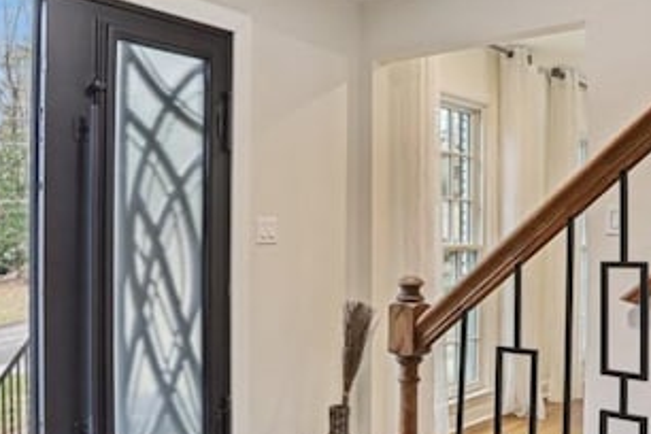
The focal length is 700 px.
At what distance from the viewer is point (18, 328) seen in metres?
3.67

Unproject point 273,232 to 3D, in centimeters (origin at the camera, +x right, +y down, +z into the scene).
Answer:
(-23, 8, 326)

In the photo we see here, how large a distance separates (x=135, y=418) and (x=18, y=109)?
155 centimetres

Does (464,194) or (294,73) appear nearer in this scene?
(294,73)

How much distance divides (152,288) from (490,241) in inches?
105

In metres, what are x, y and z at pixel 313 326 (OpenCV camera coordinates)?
(-0.05, 0.54, 3.45)

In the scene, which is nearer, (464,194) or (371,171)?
(371,171)

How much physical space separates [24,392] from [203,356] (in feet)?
4.27

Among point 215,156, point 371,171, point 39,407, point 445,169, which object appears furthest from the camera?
point 445,169

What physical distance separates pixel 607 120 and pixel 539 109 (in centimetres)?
219

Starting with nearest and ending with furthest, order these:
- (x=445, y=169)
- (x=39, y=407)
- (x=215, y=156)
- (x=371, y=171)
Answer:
(x=39, y=407) → (x=215, y=156) → (x=371, y=171) → (x=445, y=169)

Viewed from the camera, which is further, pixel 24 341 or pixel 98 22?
pixel 24 341

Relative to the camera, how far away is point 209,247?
9.82 ft

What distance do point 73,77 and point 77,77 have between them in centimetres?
2

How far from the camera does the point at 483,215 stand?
475 cm

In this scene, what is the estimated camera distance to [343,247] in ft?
11.8

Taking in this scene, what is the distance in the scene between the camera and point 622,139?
1370mm

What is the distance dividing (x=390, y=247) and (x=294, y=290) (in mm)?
651

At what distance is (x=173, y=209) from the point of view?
2894 mm

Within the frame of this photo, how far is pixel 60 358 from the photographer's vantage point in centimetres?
256

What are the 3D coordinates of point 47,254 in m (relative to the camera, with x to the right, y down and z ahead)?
(-0.96, 0.13, 2.54)

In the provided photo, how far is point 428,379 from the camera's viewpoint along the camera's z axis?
3835mm

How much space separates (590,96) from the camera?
9.19 feet
